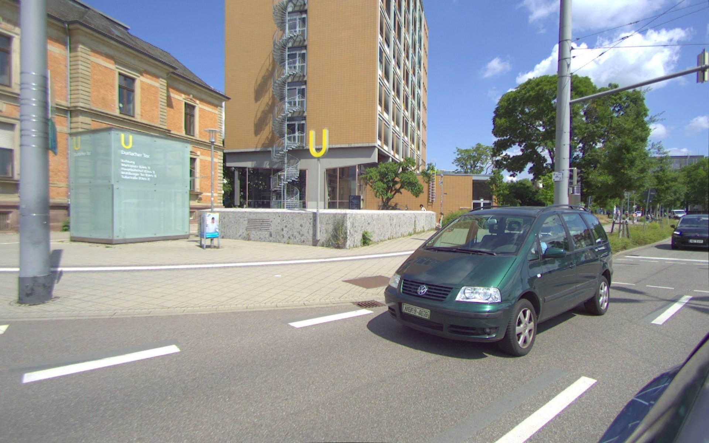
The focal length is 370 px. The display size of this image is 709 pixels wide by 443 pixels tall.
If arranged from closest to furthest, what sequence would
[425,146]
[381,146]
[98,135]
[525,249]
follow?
[525,249]
[98,135]
[381,146]
[425,146]

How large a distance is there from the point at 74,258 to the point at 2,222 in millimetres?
11745

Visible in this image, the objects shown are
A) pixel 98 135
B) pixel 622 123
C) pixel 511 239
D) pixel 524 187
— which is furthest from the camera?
pixel 524 187

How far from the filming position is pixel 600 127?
42.1 m

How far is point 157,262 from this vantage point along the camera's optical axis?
387 inches

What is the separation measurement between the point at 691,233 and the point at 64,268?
23653 mm

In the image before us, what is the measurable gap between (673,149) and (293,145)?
100 feet

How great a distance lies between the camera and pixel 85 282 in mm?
7537

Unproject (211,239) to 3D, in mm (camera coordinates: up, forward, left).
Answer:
(-936, 16007, 6027)

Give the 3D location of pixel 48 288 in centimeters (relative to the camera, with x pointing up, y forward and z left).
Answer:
(-119, 631, 519)

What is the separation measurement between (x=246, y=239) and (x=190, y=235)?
3.74m

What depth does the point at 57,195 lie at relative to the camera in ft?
65.0

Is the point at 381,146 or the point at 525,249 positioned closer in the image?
the point at 525,249

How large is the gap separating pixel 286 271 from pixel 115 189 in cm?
869

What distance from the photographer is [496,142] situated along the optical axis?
56779mm

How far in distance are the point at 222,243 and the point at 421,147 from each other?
59.2m

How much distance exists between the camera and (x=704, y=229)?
642 inches

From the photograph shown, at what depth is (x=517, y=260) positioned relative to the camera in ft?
14.2

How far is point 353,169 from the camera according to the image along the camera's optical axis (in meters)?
44.6

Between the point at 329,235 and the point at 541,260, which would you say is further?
the point at 329,235

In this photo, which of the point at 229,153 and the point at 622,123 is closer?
the point at 622,123

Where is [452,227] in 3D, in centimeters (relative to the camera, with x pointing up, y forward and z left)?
(-16, 572, -160)

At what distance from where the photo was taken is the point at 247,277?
330 inches
